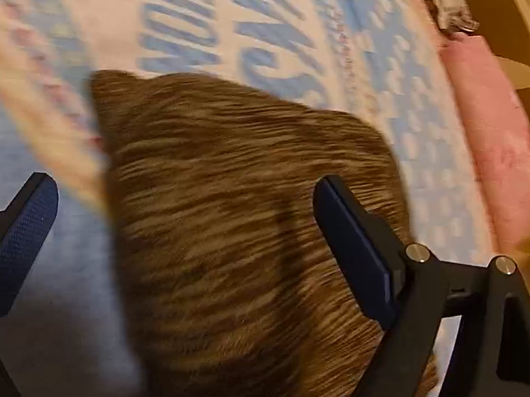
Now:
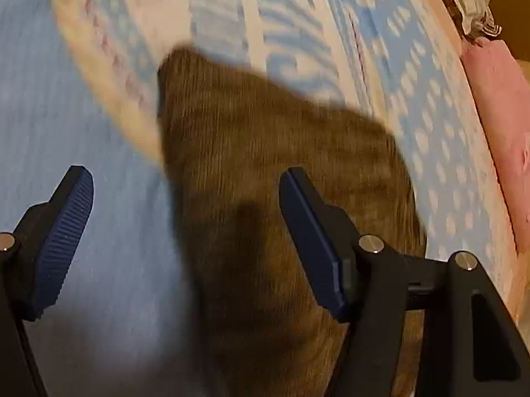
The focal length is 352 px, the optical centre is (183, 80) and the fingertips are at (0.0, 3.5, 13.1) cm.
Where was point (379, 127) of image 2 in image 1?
[377, 134]
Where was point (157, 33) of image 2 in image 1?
[96, 20]
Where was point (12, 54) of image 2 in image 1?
out of view
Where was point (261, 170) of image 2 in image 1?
[242, 187]
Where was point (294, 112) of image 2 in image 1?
[283, 123]
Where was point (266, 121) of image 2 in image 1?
[248, 134]
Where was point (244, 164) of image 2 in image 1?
[219, 184]
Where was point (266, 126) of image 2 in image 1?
[248, 140]
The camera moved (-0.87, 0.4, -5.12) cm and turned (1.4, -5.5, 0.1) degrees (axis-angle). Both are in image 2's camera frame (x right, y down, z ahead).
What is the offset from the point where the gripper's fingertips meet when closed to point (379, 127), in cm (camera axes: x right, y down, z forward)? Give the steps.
Match in image 1: (377, 134)
Lens distortion: too large to triangulate
Depth ≈ 23.8 cm
Right of the camera ≈ 15.0 cm
Down from the camera ≈ 3.6 cm
From the fingertips = (right, down, depth) − fingertips = (15.0, 3.6, 23.8) − (0.0, 3.5, 13.1) = (15.0, 0.1, 10.7) cm
If I closed now, would that point be between the fingertips? no
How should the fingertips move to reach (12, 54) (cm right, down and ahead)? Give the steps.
Match in image 1: out of view, so can't triangulate
Depth ≈ 15.1 cm
Right of the camera ≈ -8.0 cm
Down from the camera ≈ -1.2 cm
From the fingertips = (right, down, depth) − fingertips = (-8.0, -1.2, 15.1) − (0.0, 3.5, 13.1) = (-8.0, -4.7, 2.0) cm
If I closed now, would that point be between the fingertips? no
